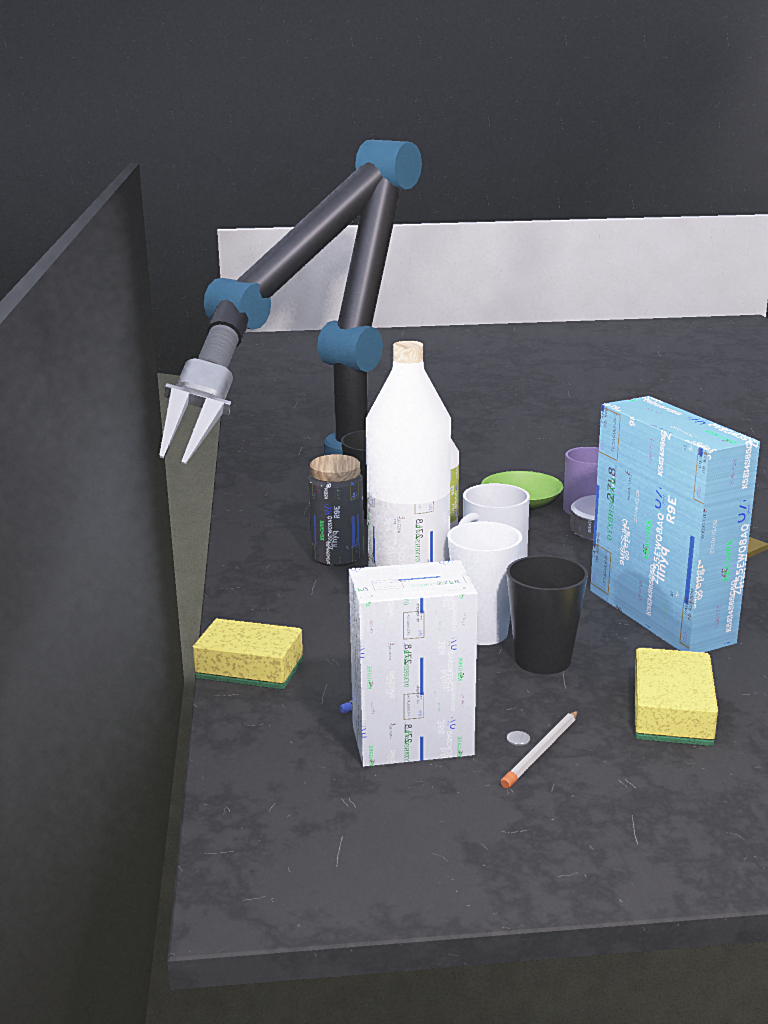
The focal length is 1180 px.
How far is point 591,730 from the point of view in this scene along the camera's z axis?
110.3cm

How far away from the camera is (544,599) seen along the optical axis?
3.788ft

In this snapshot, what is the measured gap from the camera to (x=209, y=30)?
186.52 inches

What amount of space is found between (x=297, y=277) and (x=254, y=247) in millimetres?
109

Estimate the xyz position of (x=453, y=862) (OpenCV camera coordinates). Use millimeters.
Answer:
(55, 276, 932)

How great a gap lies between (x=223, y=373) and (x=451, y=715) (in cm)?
70.1

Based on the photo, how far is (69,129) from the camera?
517.8cm

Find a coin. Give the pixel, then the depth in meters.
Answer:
[518,738], 1.088 meters

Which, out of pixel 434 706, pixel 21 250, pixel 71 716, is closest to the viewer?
pixel 434 706

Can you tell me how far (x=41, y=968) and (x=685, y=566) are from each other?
0.755 metres

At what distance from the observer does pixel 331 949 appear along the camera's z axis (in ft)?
2.787

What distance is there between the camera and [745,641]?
125.7 centimetres

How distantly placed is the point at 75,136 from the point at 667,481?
458.8cm

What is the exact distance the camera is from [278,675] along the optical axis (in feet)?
3.842

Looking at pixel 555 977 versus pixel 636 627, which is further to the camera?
pixel 555 977

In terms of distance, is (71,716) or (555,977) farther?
(555,977)

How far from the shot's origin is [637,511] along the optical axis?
1.262 meters

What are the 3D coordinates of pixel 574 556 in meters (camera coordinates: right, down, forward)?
(0.235, 0.055, 1.462)

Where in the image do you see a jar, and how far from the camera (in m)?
(336,510), 1.408 m
